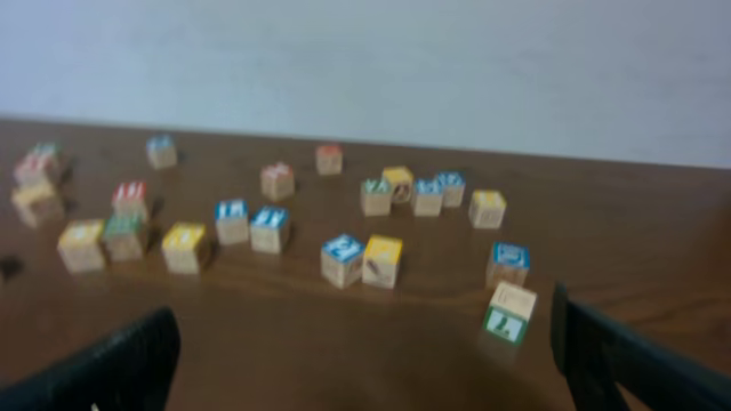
right of the claw: the J-marked block seen at (508, 266)? True or false?

true

How far apart sideways are the gripper tips and the wooden cube seen at (340, 256), and in what direction?

left 20 millimeters

How much approach distance remains between the fingertips and the wooden cube seen at (340, 256)?

204 millimeters

